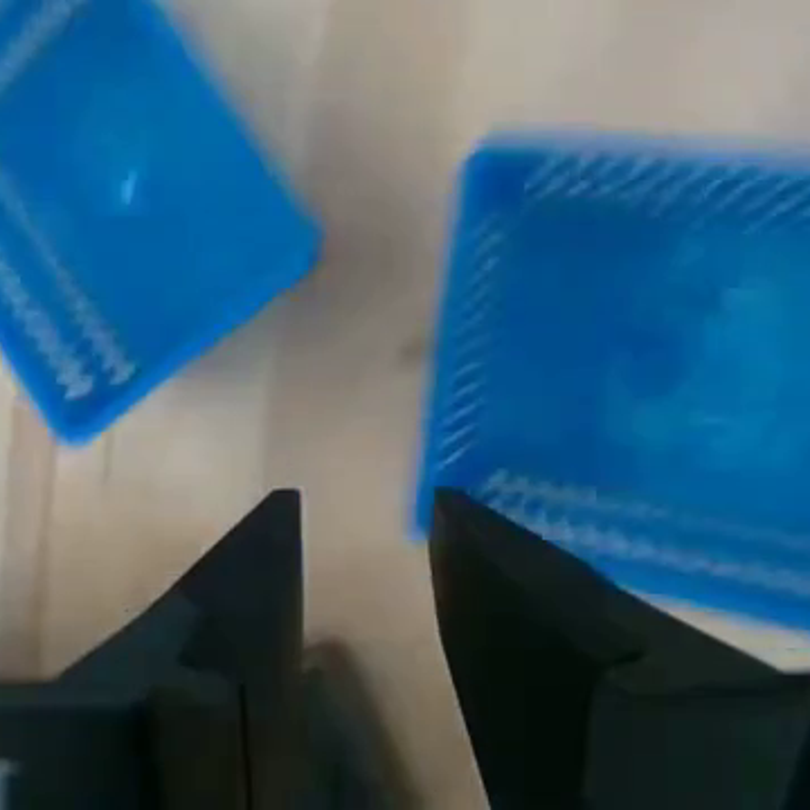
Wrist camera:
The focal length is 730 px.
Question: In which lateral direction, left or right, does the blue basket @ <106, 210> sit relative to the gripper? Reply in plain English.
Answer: Relative to my fingers, the blue basket @ <106, 210> is on my left.

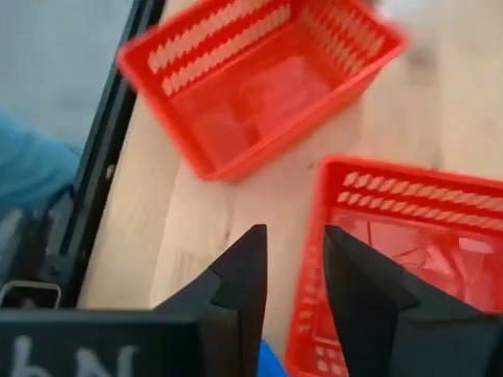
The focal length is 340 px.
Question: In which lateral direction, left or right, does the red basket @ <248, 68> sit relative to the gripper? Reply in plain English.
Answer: Relative to my fingers, the red basket @ <248, 68> is on my left.

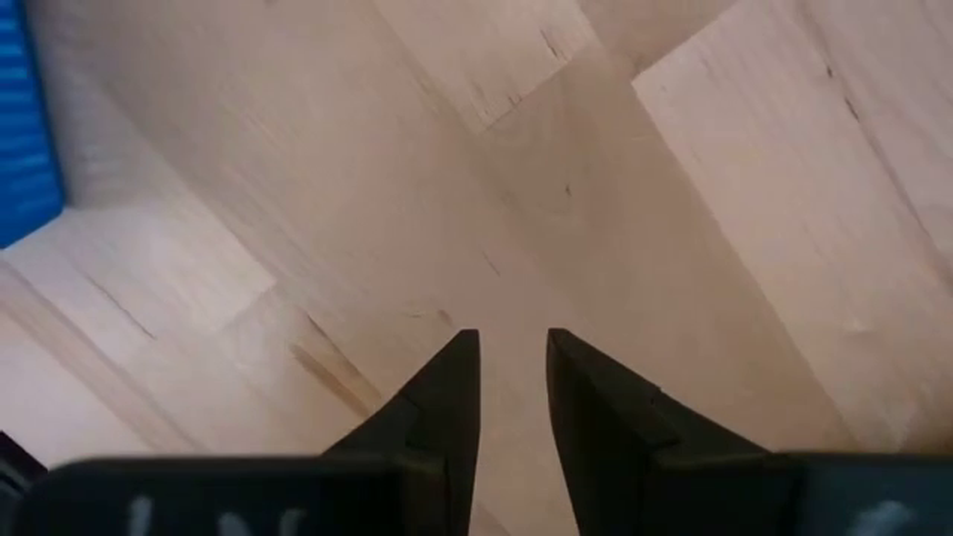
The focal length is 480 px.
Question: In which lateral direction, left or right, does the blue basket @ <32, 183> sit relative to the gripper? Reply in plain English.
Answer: Relative to my fingers, the blue basket @ <32, 183> is on my left.

